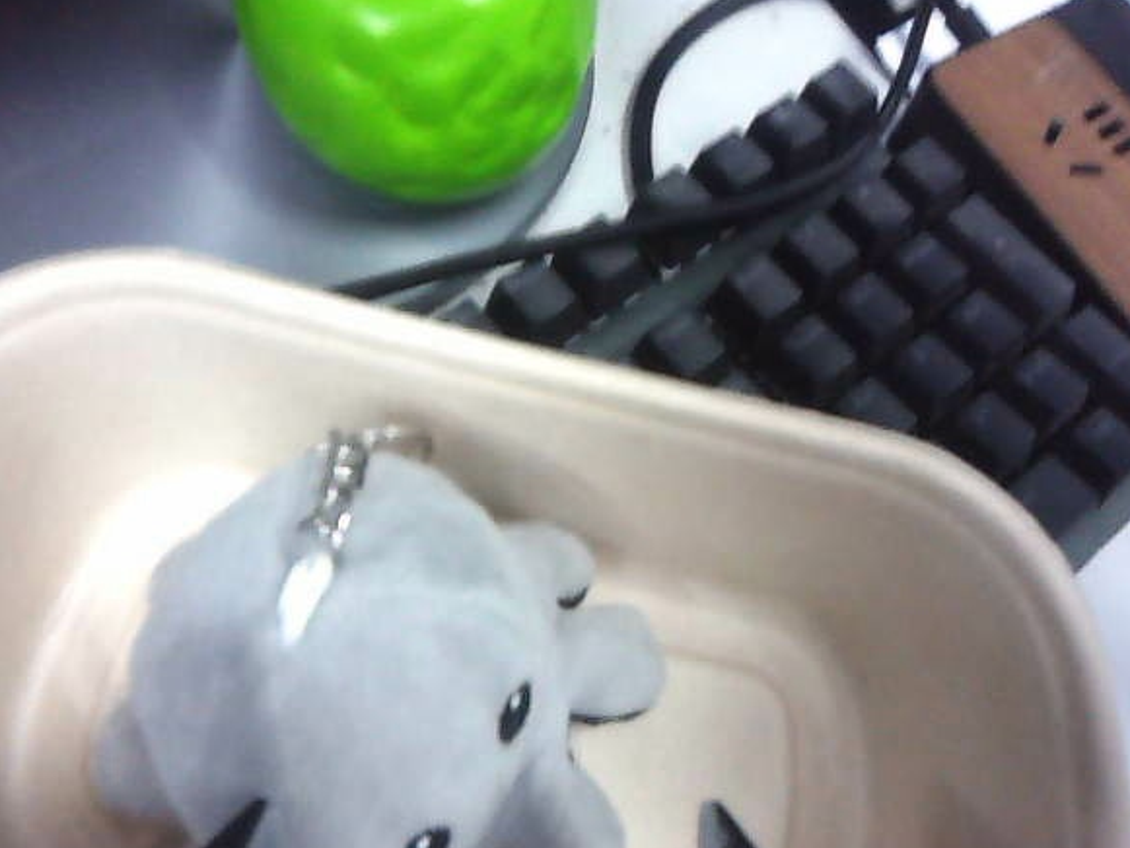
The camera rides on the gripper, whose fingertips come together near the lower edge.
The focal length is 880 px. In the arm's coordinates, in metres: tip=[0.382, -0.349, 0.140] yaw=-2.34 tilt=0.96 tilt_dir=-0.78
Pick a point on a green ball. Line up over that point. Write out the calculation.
Green ball: at (428, 98)
Spot straight below the gripper: (497, 829)
Gap right in the picture: about -0.022 m
Gap up in the picture: about 0.140 m
Picture right, in the arm's axes = (cos(yaw), sin(yaw)) = (cos(-2.34), sin(-2.34)) = (-0.696, -0.718)
Picture up, in the arm's axes = (-sin(yaw), cos(yaw)) = (0.718, -0.696)
Move = gap right * picture right + gap up * picture up = -0.022 * (-0.696, -0.718) + 0.140 * (0.718, -0.696) = (0.116, -0.082) m
Goal = tip + move = (0.382, -0.349) + (0.116, -0.082) = (0.498, -0.431) m
Distance to move = sqrt(0.116^2 + (-0.082)^2) = 0.142 m
Lined up before moving (within 0.02 m)? 0.142 >= 0.02, so no
